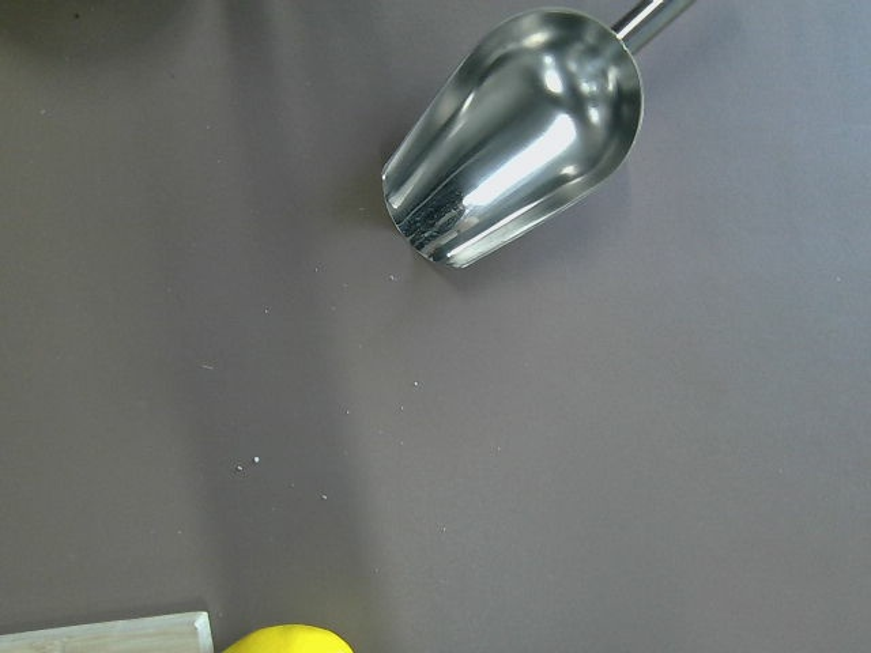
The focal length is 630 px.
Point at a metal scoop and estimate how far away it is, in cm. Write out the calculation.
Position in the image: (534, 121)
Opposite edges: (477, 46), (606, 176)
Apparent span = sqrt((606 - 477)^2 + (176 - 46)^2) = 183 px
Real span ≈ 9.6 cm
Distance = focal length * real span / apparent span = 630 * 9.6 / 183 = 33.0 cm
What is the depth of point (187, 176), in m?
0.364
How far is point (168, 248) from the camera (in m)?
0.365
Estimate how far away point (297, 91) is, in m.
0.363
